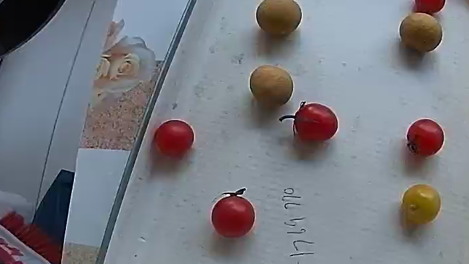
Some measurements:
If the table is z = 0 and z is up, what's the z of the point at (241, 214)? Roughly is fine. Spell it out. twenty-one millimetres
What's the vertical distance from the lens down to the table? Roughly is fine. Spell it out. two hundred thirty-five millimetres
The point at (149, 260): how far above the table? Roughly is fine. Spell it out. zero millimetres
